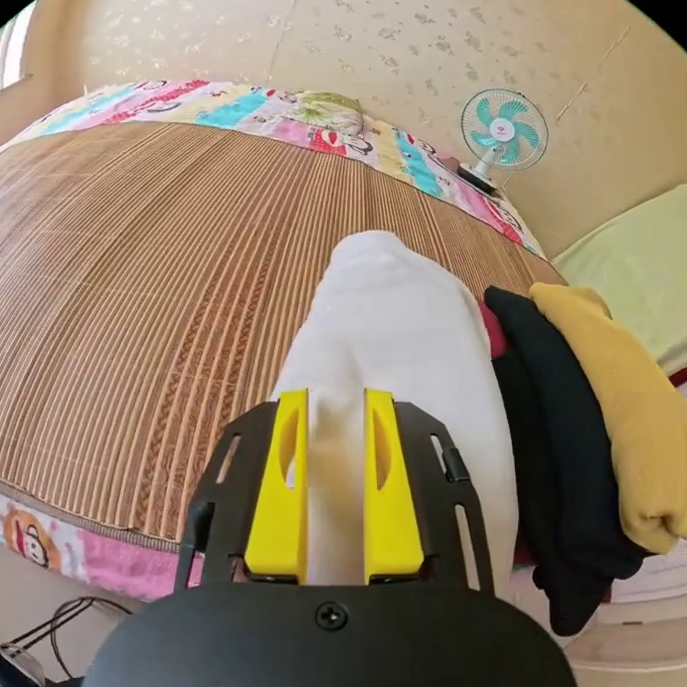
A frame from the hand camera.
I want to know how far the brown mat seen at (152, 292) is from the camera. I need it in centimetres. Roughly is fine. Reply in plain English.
As far as I can tell, the brown mat seen at (152, 292) is 26 centimetres from the camera.
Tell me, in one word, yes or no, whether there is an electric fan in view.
Yes
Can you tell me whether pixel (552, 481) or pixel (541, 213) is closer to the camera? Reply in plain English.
In this photo, of pixel (552, 481) and pixel (541, 213), the one closer to the camera is pixel (552, 481).
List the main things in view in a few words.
Bed, striped mat, patterned sheet, folded clothes, fan, gripper
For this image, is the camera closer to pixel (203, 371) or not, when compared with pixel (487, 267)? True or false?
true
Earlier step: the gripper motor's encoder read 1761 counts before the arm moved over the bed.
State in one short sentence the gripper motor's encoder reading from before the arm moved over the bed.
The gripper motor's encoder read 1761 counts.
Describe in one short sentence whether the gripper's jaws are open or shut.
The gripper's jaws are open, with a gap between them.
